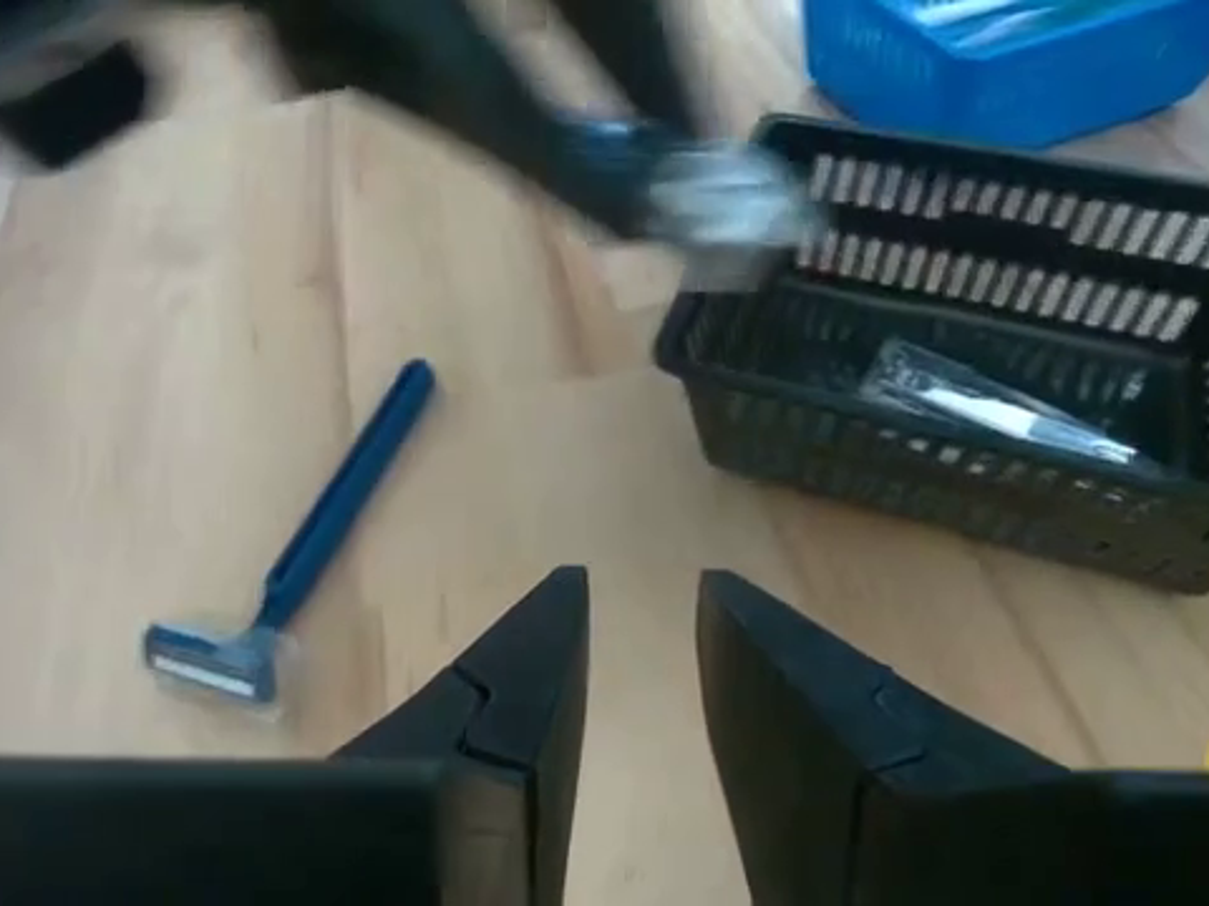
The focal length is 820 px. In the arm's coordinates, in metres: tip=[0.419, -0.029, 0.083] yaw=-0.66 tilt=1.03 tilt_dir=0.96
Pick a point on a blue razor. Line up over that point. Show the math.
Blue razor: at (295, 567)
Spot straight below the gripper: (660, 803)
Error right in the picture: about -0.094 m
Error up in the picture: about 0.059 m
Picture right, in the arm's axes = (cos(yaw), sin(yaw)) = (cos(-0.66), sin(-0.66)) = (0.790, -0.613)
Picture up, in the arm's axes = (-sin(yaw), cos(yaw)) = (0.613, 0.790)
Move = error right * picture right + error up * picture up = -0.094 * (0.790, -0.613) + 0.059 * (0.613, 0.790) = (-0.038, 0.104) m
New position = tip + move = (0.419, -0.029) + (-0.038, 0.104) = (0.381, 0.075) m
Distance to move = sqrt((-0.038)^2 + 0.104^2) = 0.111 m
Lined up to begin with (within 0.02 m)? 0.111 >= 0.02, so no
